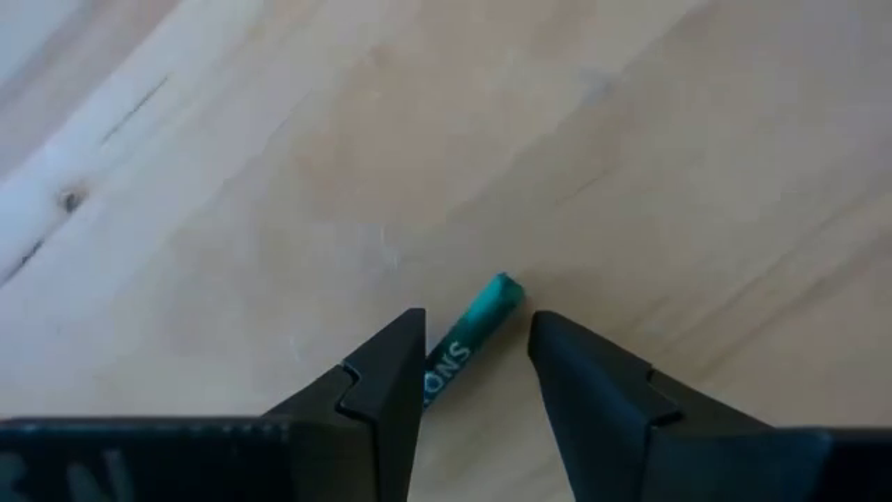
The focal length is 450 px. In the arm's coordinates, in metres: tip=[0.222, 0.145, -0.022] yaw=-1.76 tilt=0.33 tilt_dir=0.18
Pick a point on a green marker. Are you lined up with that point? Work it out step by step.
Green marker: pixel (474, 332)
Spot straight below the gripper: (490, 333)
Error right in the image ≈ -0.004 m
Error up in the image ≈ 0.003 m
Image right, in the arm's axes = (cos(yaw), sin(yaw)) = (cos(-1.76), sin(-1.76)) = (-0.188, -0.982)
Image up, in the arm's axes = (-sin(yaw), cos(yaw)) = (0.982, -0.188)
Move = error right × image right + error up × image up = -0.004 × (-0.188, -0.982) + 0.003 × (0.982, -0.188) = (0.004, 0.003) m
Goal = tip + move = (0.222, 0.145) + (0.004, 0.003) = (0.226, 0.148) m
Length of the move = √(0.004² + 0.003²) = 0.005 m
Lined up (within 0.02 m)? 0.005 < 0.02, so yes
